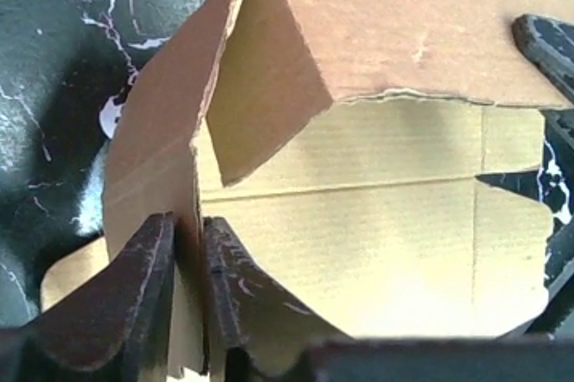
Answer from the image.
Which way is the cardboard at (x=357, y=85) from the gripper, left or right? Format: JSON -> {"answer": "right"}
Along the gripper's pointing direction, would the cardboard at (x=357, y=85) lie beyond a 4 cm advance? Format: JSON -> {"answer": false}
